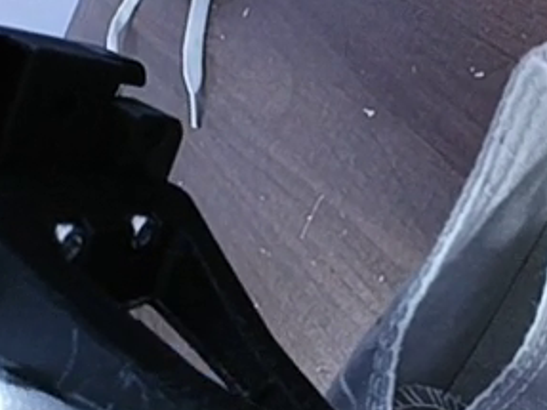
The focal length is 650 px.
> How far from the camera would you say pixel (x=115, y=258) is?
It's roughly 12 centimetres from the lens.
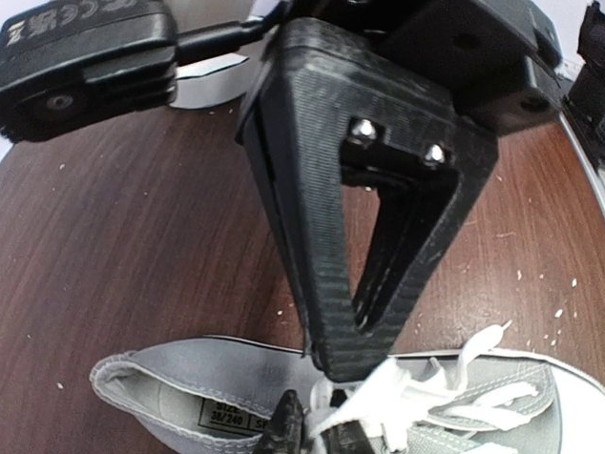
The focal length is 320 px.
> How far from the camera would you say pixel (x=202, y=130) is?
It's roughly 28 centimetres from the lens.
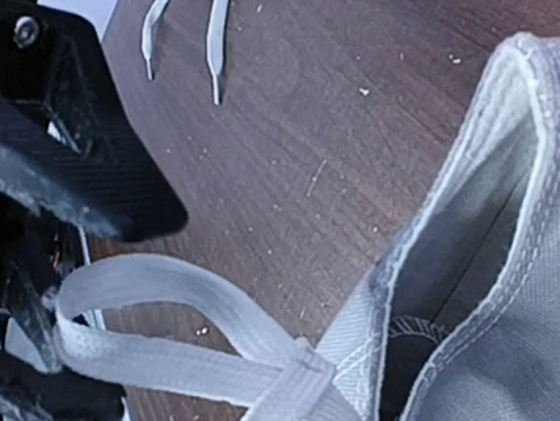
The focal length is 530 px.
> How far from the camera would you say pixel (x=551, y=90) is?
It's roughly 8 centimetres from the lens.
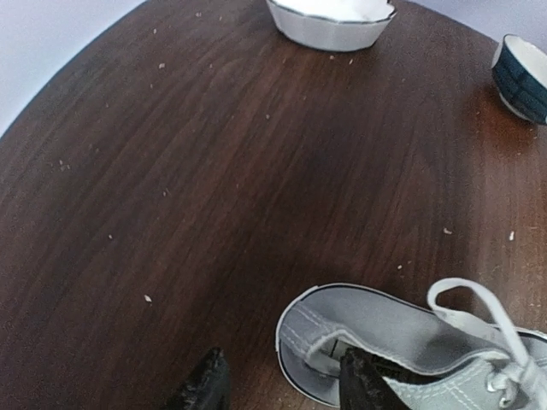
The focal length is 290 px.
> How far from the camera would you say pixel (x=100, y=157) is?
It's roughly 20 centimetres from the lens.
